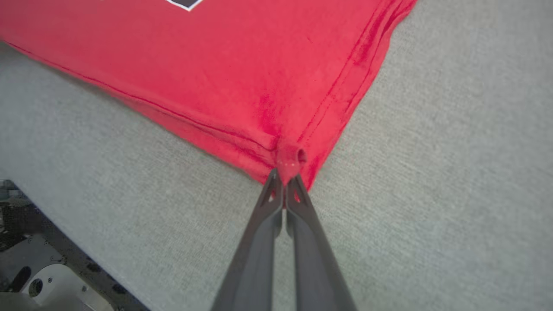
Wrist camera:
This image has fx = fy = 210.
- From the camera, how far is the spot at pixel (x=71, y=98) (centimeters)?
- about 16.0 centimeters
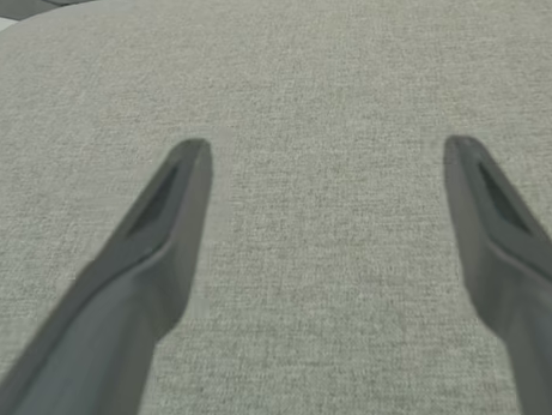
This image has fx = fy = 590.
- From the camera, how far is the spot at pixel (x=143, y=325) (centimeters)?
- about 8.1 centimeters
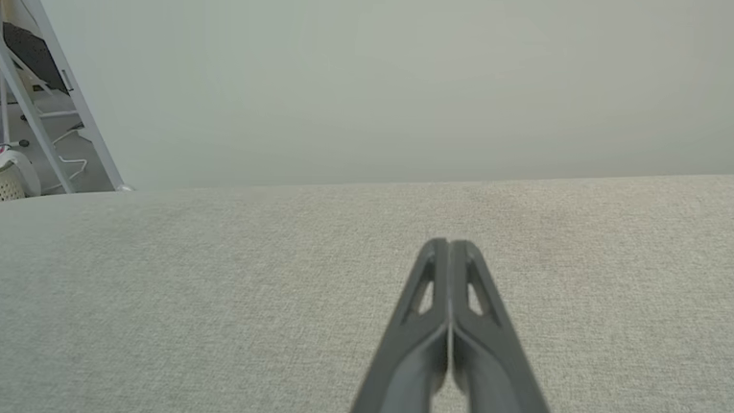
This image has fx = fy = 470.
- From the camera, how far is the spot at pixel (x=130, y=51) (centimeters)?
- about 62.5 centimeters
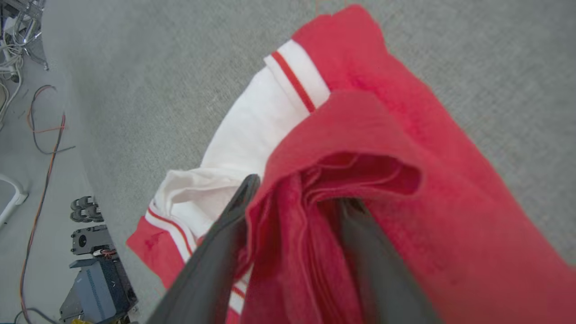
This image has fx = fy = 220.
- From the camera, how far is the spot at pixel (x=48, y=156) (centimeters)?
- about 82.5 centimeters
